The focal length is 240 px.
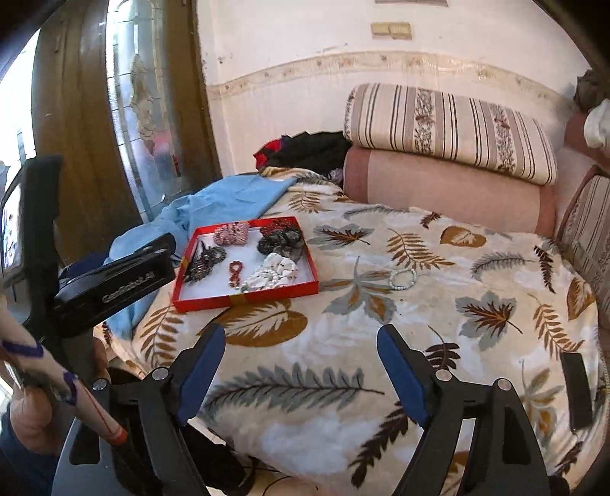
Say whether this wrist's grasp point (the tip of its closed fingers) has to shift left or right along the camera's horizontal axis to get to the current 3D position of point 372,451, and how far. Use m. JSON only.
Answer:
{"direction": "right", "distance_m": 0.078}

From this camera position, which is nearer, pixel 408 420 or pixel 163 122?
pixel 408 420

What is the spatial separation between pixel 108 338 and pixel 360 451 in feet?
2.233

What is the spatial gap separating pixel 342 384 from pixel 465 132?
73.8 centimetres

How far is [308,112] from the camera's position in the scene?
3.141 feet

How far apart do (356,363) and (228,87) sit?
1484 mm

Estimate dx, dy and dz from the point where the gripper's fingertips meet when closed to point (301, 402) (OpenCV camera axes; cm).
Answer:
(-0.1, 13.4, 12.3)

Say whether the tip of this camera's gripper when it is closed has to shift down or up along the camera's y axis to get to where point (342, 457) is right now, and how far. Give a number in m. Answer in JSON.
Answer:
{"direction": "down", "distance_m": 0.177}

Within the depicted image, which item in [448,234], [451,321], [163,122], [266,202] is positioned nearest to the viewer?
[451,321]

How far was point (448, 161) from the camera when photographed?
1.881 ft

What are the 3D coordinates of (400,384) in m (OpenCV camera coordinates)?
(0.043, 0.053, 0.086)

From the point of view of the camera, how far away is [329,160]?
0.860m

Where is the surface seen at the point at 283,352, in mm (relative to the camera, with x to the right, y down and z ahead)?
(-24, 125, 310)

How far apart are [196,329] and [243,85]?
1293mm

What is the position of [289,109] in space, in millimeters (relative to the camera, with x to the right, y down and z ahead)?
(-59, -767, 990)

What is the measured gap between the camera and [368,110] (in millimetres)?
633

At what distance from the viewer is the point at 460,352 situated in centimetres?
27.0

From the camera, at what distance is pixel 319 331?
33.9cm

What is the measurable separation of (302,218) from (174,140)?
94.6cm

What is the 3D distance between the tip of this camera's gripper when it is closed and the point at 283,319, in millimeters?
241

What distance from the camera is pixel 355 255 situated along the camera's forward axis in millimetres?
475

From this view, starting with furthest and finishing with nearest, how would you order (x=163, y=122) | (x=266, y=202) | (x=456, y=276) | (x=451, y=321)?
(x=163, y=122) → (x=266, y=202) → (x=456, y=276) → (x=451, y=321)

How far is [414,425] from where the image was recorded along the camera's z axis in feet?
0.667

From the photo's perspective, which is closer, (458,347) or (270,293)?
(458,347)

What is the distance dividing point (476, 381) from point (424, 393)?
278 millimetres

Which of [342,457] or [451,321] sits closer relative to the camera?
[342,457]

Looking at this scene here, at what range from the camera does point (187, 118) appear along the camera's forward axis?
1.021 metres
